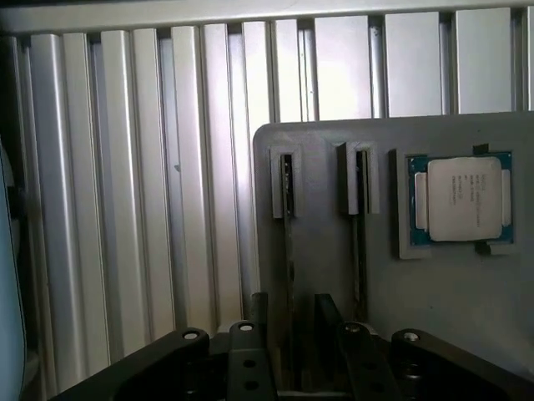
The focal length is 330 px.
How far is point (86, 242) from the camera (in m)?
0.19
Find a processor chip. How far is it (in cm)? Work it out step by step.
Location: (464, 184)
Edge pixels: (465, 157), (465, 241)
Size in pixels = 241 − 157 = 84 px
True size ≈ 4.2 cm
Distance from the camera = focal length × true size / size in pixels = 330 × 4.2 / 84 = 16.5 cm
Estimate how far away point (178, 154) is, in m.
0.19
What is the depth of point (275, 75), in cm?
18.7
